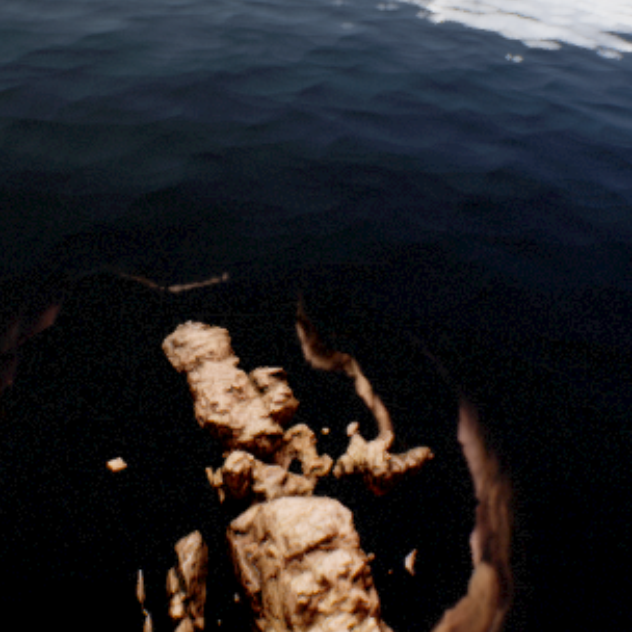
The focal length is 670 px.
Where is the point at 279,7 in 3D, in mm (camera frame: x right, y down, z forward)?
(-3000, -26624, 54230)

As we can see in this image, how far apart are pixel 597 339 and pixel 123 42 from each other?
34378 mm

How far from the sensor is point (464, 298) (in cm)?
3048

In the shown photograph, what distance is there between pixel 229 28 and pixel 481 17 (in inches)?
1033

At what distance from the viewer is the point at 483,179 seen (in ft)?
127

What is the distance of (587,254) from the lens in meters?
35.1

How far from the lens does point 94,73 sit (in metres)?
39.0

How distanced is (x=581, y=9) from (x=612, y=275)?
47871 millimetres

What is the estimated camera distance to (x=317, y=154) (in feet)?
121

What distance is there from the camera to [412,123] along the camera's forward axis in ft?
139

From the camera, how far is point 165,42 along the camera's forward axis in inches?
1751

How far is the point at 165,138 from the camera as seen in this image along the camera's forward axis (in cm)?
3509

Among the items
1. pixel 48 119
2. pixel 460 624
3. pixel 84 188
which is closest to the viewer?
pixel 460 624

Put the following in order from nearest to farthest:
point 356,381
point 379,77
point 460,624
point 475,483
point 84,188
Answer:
point 460,624
point 475,483
point 356,381
point 84,188
point 379,77

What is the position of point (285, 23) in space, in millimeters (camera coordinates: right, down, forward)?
(-2342, -23774, 51442)

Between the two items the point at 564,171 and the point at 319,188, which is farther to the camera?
the point at 564,171

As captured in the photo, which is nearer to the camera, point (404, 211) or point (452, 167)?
point (404, 211)

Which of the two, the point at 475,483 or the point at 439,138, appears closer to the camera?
the point at 475,483

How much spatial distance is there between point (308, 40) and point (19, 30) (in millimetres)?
21648

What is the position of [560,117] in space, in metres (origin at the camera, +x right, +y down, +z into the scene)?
(16.69, -13.93, 47.27)

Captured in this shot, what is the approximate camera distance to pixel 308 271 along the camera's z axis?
29.4m

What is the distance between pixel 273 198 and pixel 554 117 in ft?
80.2

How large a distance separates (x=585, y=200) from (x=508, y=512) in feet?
72.9
